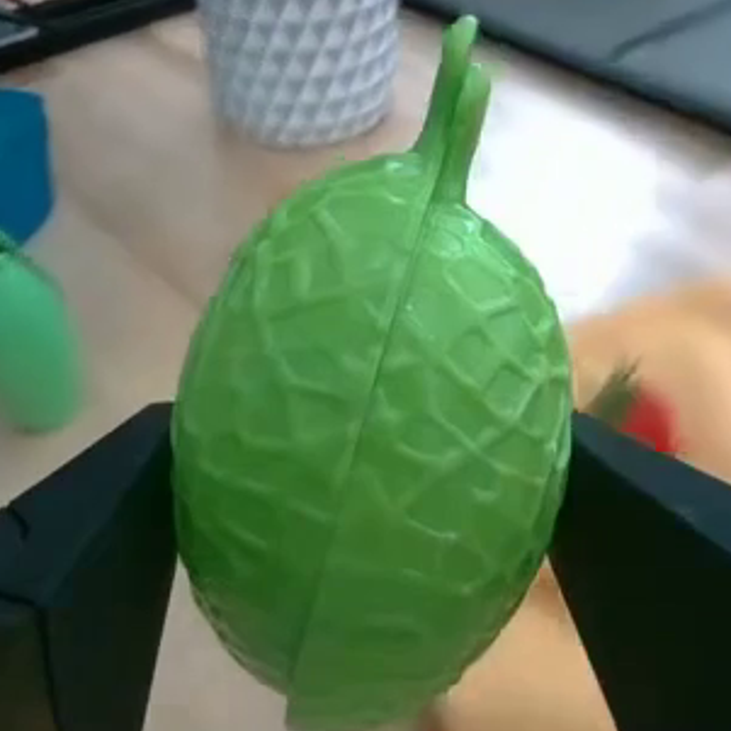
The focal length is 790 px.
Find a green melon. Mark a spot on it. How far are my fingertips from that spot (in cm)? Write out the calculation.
Where the fingertips would meet: pixel (377, 436), depth ≈ 10.9 cm
Green melon: pixel (372, 467), depth ≈ 7.9 cm
Forward = object depth - fingertip depth = 7.9 - 10.9 = -3.0 cm
Right of the fingertips ≈ -0.3 cm
Down from the fingertips ≈ -0.2 cm
Straight-line distance = sqrt(forward^2 + right^2 + down^2) = sqrt((-3.0)^2 + (-0.3)^2 + (-0.2)^2) = 3.0 cm
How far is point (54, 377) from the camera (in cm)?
33.8
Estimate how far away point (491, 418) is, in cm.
8.1
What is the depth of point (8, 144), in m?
0.421
